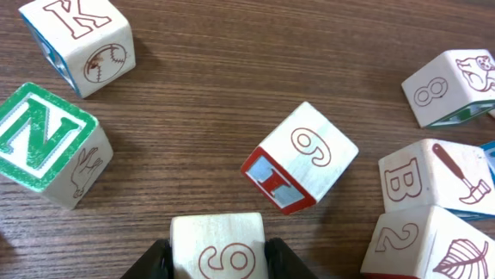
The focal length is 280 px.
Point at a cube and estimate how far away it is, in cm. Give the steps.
Pixel: (39, 140)
Edge pixels: (19, 183), (64, 100)
Size in the image = sqrt((64 - 19)**2 + (183 - 100)**2) = 94 px
Physical size ~ 3.0 cm
Depth = focal length * physical size / size in the image = 280 * 3.0 / 94 = 8.9 cm
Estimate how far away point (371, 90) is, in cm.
16.3
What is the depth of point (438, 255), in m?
0.097
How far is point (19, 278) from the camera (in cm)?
9.9
